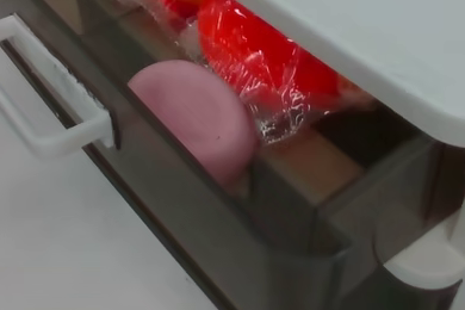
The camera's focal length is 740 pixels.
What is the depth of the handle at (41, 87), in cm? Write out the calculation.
Real size ≈ 3.7 cm
Edge pixels: (8, 120), (63, 67)
Size in pixels = √((63 − 8)² + (120 − 67)²) = 76 px
Distance = focal length × real size ÷ size in pixels = 740 × 3.7 ÷ 76 = 36.0 cm
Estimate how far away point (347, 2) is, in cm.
30.7
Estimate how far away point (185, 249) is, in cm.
33.3
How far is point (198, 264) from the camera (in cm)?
32.5
